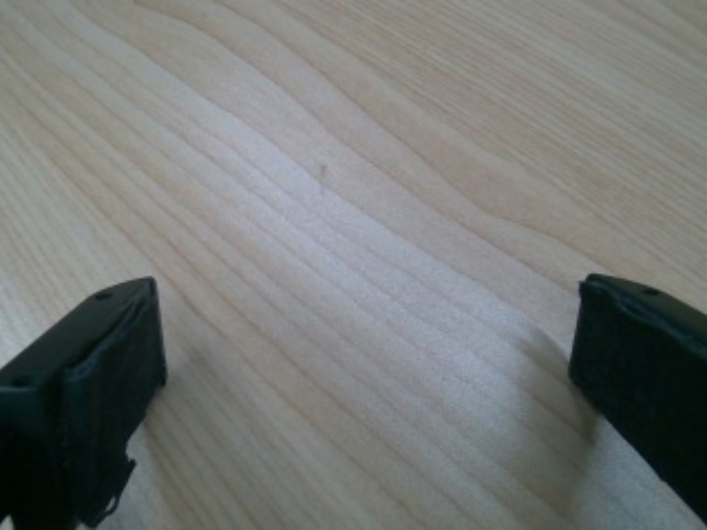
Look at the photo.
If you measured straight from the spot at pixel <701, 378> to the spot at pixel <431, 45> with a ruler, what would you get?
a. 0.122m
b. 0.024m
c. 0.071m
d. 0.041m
a
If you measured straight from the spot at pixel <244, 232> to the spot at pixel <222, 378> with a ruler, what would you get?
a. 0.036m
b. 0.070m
a
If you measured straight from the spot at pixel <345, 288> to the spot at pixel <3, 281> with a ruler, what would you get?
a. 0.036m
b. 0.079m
b
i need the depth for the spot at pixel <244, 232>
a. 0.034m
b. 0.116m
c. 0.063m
b
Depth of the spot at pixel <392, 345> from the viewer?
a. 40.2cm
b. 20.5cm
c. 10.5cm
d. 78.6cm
c
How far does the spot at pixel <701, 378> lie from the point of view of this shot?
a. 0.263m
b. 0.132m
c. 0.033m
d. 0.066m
d
